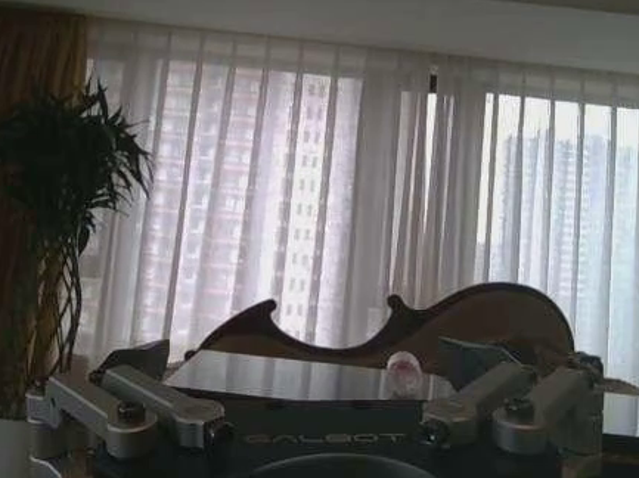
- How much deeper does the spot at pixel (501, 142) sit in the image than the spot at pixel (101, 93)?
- 3.0ft
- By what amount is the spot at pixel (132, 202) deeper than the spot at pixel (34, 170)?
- 2.7ft
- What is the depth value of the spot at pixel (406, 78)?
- 10.8ft
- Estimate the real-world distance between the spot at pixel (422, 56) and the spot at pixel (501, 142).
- 2.1ft
